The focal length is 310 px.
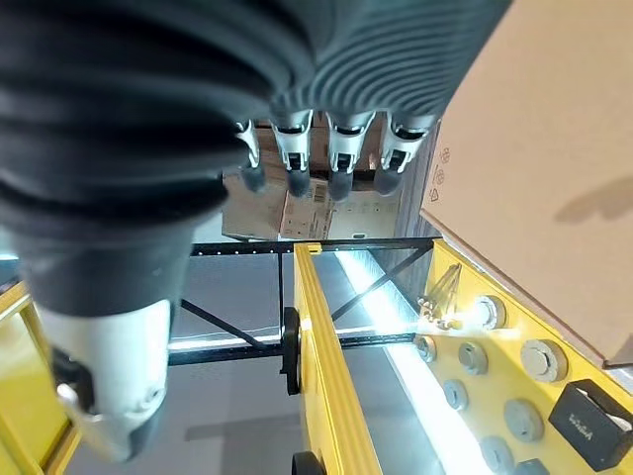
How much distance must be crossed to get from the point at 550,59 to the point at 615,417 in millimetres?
564

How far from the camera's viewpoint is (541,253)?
316mm

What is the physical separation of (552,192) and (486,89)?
0.158 m

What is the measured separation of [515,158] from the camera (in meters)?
0.333

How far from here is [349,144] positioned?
0.182 meters

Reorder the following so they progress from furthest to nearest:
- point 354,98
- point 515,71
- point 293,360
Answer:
point 293,360
point 515,71
point 354,98

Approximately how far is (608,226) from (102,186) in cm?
35.8

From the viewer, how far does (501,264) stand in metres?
0.368

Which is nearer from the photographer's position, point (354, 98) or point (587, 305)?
point (354, 98)

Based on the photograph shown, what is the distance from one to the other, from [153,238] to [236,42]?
0.047 metres

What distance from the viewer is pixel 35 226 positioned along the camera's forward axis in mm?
68

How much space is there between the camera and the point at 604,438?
496mm

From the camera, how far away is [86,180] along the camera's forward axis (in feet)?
0.203

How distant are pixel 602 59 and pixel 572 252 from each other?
0.162 m

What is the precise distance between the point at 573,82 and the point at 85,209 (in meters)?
0.370

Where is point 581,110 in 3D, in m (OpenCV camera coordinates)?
(0.237, -0.121, 0.260)

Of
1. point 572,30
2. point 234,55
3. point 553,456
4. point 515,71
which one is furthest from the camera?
point 553,456

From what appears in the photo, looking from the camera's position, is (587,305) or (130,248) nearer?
(130,248)

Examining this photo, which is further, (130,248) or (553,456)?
(553,456)

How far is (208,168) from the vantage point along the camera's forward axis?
0.073 metres

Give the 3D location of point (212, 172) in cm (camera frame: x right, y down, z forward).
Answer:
(-2.2, -2.0, 7.6)

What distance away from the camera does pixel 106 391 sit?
154mm

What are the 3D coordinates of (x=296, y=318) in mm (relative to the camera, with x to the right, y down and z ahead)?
(-16, 186, 877)
